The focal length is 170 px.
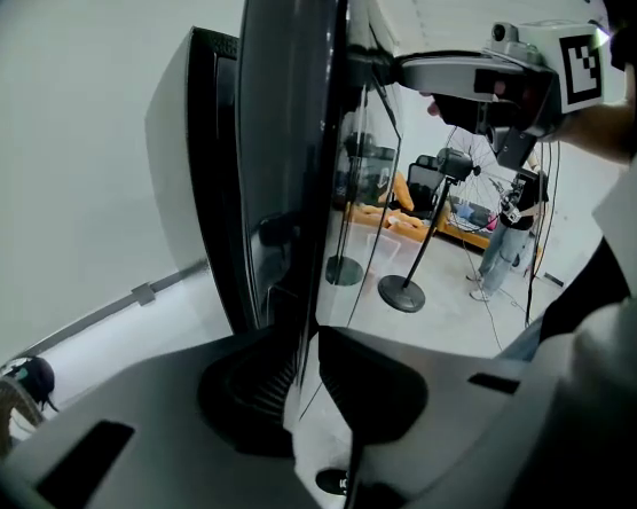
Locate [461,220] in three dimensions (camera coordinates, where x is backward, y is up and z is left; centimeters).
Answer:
(-216.2, 47.6, -213.6)

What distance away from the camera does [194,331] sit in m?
0.510

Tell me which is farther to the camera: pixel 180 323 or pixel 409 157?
pixel 409 157

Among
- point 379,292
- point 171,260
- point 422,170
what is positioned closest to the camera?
point 171,260

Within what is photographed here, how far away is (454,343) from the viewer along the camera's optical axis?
0.955 metres

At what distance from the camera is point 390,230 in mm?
1681

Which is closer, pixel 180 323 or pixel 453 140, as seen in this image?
pixel 180 323

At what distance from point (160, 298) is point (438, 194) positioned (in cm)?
285.2

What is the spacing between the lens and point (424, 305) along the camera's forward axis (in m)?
1.228

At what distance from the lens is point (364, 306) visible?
1172 millimetres

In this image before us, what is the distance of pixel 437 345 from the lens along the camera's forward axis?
3.093 feet

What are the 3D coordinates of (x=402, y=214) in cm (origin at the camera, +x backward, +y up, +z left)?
(-168.8, 40.5, -88.2)

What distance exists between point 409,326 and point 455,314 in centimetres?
49.9

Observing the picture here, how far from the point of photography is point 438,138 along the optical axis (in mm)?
1875

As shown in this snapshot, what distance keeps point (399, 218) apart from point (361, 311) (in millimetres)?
1078

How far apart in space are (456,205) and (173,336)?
10.951 ft

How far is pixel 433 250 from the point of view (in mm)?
2008

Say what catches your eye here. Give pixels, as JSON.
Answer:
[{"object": "fridge door", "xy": [290, 162]}]
